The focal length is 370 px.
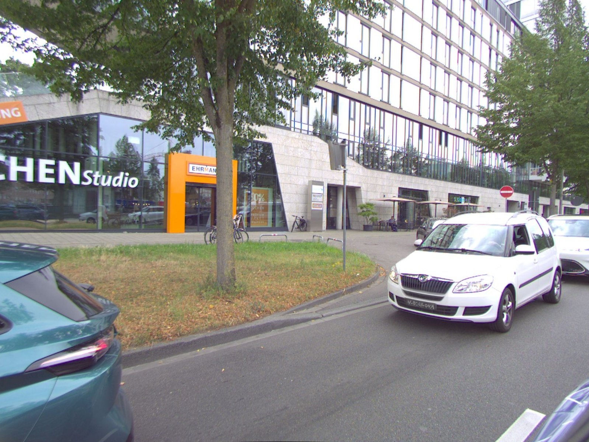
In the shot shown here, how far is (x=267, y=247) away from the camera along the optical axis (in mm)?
12759

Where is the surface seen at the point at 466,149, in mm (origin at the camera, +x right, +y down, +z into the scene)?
(19770, -7890, 42544)

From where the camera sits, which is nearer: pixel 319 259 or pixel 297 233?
pixel 319 259

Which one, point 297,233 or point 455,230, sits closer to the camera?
point 455,230

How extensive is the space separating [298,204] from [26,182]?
599 inches

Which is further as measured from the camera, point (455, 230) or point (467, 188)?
point (467, 188)

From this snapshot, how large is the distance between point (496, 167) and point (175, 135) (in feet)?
164

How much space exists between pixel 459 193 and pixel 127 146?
1468 inches

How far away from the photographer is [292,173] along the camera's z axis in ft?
80.1

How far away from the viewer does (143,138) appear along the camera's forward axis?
1778cm

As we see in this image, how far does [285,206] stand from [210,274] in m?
17.6

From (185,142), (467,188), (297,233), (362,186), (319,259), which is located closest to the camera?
(185,142)

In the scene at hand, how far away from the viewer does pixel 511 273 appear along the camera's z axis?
507 centimetres

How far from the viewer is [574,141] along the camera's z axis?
16867 millimetres

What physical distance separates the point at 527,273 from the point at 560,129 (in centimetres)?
1602

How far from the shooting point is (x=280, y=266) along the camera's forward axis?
9000 mm

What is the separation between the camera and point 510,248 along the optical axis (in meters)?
5.31

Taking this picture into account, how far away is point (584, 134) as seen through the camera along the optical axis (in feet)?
54.9

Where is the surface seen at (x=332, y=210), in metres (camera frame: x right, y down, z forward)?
(3.02, -0.82, 29.54)

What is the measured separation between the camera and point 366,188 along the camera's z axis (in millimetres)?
29847

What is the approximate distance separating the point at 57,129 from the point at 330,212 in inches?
787

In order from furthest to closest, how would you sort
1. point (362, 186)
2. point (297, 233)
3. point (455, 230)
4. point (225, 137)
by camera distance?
point (362, 186) > point (297, 233) > point (455, 230) > point (225, 137)

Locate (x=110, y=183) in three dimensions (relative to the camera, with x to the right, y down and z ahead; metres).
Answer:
(-8.55, -1.66, 16.77)
